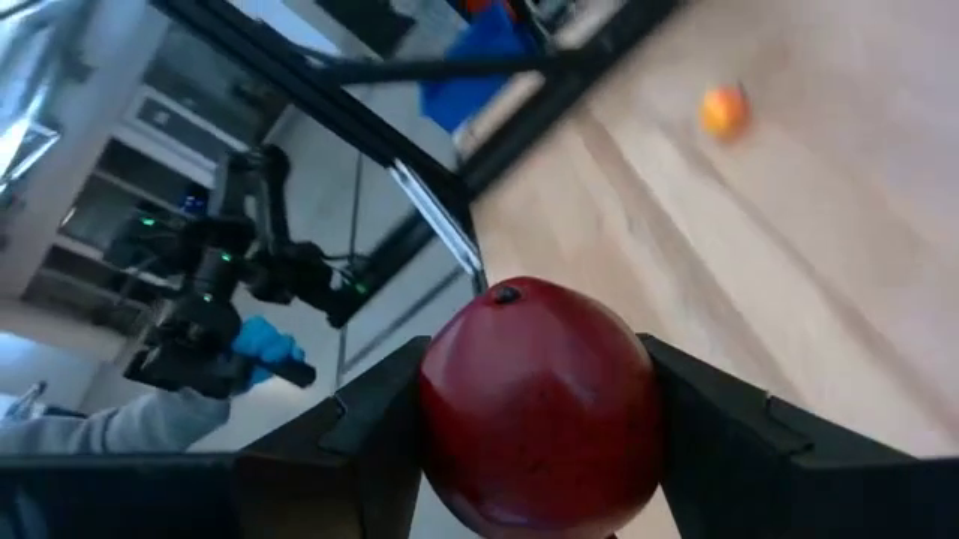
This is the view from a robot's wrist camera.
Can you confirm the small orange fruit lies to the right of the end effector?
yep
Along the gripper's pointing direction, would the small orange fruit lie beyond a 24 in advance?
nope
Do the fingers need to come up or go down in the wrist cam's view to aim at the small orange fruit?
up
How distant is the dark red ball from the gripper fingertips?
around 1.4 in
